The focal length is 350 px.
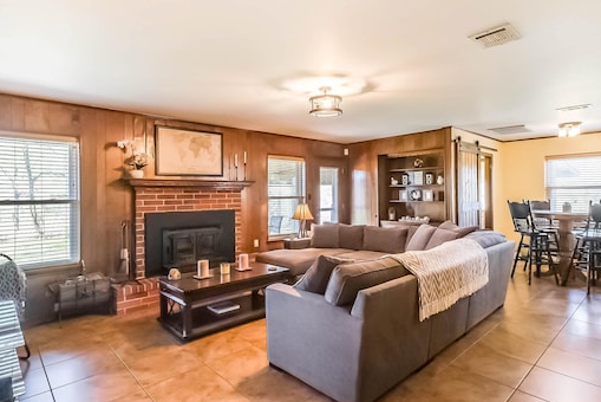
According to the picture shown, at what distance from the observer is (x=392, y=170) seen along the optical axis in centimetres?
687

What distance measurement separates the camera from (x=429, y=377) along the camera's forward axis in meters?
2.45

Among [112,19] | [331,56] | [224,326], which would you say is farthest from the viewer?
[224,326]

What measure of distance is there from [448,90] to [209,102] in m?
2.58

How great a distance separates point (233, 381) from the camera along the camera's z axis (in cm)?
249

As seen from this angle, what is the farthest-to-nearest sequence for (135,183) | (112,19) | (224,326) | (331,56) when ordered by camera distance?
1. (135,183)
2. (224,326)
3. (331,56)
4. (112,19)

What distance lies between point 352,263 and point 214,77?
2052mm

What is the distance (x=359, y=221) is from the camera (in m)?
7.11

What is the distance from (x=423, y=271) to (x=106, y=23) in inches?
102

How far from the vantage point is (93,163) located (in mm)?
4150

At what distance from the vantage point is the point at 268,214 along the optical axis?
5.95 meters

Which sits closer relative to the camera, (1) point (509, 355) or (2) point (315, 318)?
(2) point (315, 318)

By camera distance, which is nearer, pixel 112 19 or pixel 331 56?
pixel 112 19

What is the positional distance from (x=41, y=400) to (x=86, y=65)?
240 centimetres

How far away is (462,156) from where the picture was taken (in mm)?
5578

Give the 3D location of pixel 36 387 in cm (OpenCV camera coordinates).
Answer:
(-178, 125, 246)

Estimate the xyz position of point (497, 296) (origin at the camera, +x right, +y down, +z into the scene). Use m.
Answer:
(2.08, 1.00, 3.62)

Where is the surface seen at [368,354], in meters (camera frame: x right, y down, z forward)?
(0.40, 0.89, 2.04)

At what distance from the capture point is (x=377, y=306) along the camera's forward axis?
2.04 metres

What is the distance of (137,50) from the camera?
8.38 feet

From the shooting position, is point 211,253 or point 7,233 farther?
point 211,253

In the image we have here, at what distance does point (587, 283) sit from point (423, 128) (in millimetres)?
3061

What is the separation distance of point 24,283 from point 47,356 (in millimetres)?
652
